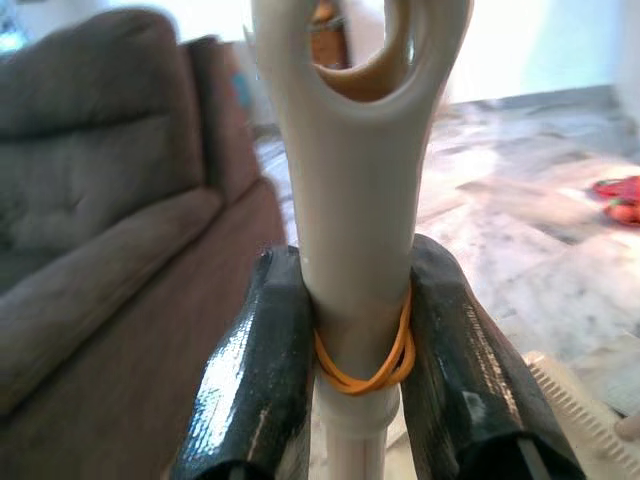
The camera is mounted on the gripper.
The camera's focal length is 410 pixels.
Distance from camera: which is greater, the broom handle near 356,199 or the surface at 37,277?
The surface at 37,277.
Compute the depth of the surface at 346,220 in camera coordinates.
~63 mm.
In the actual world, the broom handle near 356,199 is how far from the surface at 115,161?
~957 mm.
